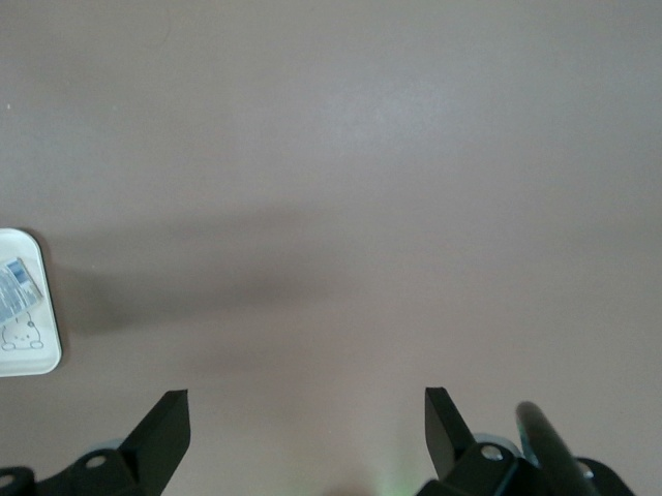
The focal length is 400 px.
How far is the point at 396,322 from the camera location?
60.6 cm

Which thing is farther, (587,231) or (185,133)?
(587,231)

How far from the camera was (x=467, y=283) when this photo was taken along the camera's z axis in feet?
1.95

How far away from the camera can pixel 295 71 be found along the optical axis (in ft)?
1.72

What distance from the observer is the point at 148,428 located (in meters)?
0.12

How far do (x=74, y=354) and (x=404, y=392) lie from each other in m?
0.51

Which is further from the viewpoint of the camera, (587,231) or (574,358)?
(574,358)

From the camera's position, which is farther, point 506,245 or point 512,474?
point 506,245

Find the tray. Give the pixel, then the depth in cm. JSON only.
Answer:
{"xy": [26, 347], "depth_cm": 59.3}

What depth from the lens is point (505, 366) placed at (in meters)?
0.63

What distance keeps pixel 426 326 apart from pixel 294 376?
0.718 ft

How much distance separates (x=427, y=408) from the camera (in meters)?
0.14

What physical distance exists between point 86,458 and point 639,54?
0.71 metres

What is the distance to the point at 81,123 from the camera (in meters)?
0.53

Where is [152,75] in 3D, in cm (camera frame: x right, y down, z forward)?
(-23.6, -22.7, 51.9)

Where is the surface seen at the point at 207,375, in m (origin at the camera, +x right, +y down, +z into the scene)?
(-0.195, 0.195, 0.617)

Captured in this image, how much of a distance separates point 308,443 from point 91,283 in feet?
1.37

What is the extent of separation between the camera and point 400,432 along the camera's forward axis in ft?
2.13
